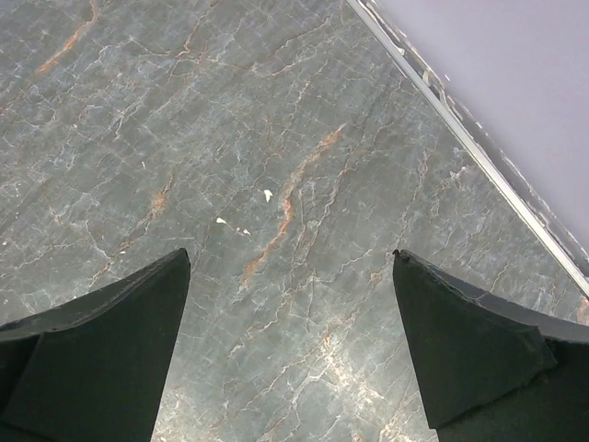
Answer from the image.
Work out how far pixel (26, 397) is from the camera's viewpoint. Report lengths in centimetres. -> About 6.0 centimetres
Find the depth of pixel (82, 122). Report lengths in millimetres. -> About 319 millimetres
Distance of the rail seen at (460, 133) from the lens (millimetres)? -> About 349 millimetres
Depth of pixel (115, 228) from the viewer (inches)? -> About 12.0 inches
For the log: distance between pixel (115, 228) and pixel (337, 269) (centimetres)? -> About 19.3 centimetres
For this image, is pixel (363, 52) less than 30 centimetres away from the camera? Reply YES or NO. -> NO
